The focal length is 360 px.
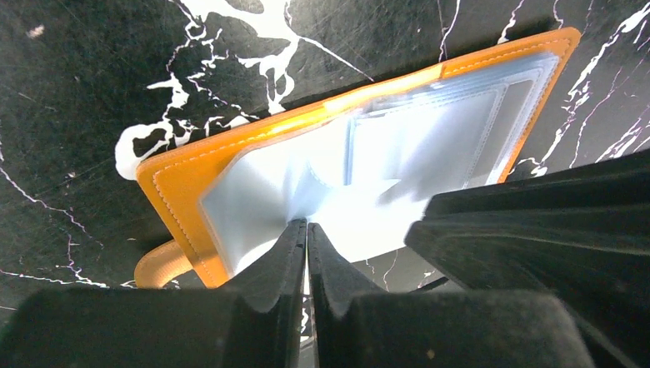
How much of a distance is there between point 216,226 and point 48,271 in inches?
2.18

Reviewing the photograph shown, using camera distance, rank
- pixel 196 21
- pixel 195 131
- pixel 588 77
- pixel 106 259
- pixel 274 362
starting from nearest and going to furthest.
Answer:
pixel 274 362 → pixel 196 21 → pixel 195 131 → pixel 106 259 → pixel 588 77

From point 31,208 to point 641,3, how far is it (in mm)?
228

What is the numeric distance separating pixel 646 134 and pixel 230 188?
0.29m

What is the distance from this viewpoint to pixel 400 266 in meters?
0.24

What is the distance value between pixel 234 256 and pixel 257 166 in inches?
1.83

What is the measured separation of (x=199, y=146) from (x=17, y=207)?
0.05 metres

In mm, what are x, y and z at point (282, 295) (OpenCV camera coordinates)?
(-9, 23, 74)

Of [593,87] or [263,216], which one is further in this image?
[593,87]

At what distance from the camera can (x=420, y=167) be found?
15.0 centimetres

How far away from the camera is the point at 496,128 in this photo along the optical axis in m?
0.15

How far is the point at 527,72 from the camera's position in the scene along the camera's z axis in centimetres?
13.4

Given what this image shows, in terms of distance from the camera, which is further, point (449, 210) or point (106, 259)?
point (449, 210)

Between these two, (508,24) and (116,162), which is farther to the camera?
(508,24)

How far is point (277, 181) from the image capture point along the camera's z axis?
12.4 cm

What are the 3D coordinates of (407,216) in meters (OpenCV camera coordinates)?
(0.039, 0.016, 0.174)

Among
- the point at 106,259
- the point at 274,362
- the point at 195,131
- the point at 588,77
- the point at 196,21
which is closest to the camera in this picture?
the point at 274,362

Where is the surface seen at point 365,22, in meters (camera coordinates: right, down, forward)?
(0.011, -0.045, 0.100)

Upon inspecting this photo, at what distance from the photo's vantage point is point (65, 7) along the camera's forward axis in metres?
0.07

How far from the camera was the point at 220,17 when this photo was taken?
0.270 feet

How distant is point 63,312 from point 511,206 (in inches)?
5.44

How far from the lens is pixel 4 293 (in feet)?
0.37

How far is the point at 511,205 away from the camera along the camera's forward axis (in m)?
0.13
